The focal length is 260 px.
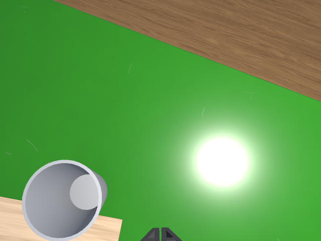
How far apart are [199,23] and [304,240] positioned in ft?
2.99

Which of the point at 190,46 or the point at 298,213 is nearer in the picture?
the point at 298,213

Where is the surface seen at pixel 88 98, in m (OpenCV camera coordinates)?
(-0.100, -0.031, 0.362)

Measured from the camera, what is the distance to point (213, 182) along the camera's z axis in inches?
13.66

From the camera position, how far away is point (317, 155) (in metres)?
0.36

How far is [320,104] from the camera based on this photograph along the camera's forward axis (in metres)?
0.38

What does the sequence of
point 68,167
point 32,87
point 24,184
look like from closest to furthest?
point 68,167 → point 24,184 → point 32,87

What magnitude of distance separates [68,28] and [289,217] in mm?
401

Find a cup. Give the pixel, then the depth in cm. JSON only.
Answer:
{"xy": [63, 200], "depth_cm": 30.9}

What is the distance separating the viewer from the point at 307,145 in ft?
1.19

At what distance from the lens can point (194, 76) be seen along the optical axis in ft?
1.23

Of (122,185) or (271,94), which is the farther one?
(271,94)

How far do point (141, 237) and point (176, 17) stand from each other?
0.93 metres

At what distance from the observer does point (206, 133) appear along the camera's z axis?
14.15 inches

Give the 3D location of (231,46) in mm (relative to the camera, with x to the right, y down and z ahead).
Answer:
(286, -294, 1051)

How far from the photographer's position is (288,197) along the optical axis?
34.8 centimetres

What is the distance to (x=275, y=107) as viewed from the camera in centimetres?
37.1

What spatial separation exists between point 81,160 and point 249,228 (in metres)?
0.23
